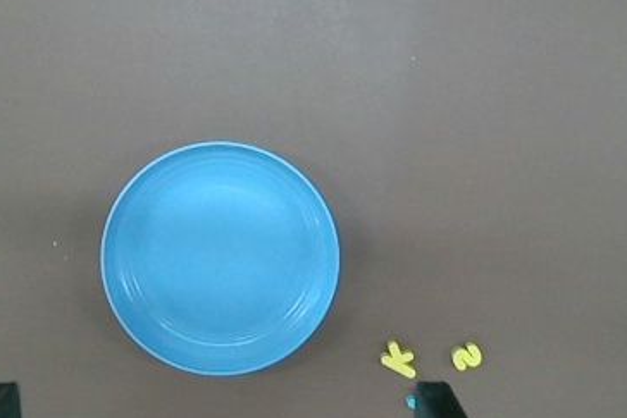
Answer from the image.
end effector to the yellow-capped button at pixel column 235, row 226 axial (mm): not in this picture
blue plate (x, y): column 223, row 257
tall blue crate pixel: not in the image
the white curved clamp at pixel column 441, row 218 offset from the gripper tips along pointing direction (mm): can't see any white curved clamp
